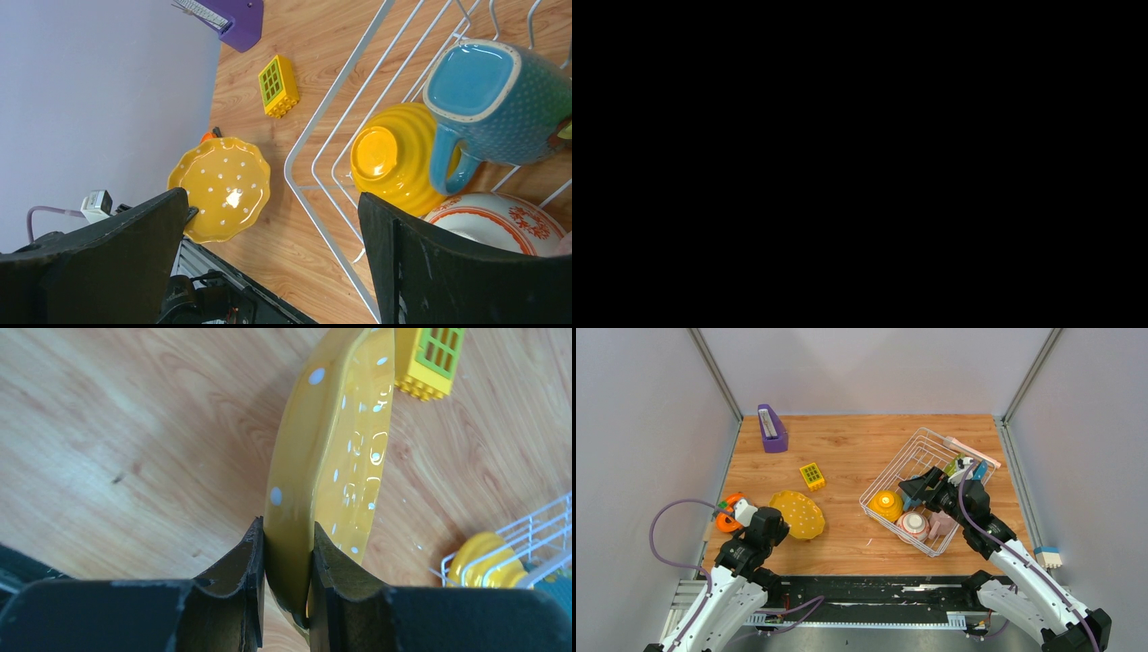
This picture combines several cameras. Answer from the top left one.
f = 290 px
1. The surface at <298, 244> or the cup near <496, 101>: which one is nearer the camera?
cup near <496, 101>
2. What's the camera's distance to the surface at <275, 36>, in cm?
61.1
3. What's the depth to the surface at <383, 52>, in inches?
15.3
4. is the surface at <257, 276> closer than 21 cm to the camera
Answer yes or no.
no
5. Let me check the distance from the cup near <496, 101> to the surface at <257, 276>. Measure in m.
0.474
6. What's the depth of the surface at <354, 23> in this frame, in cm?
43.9
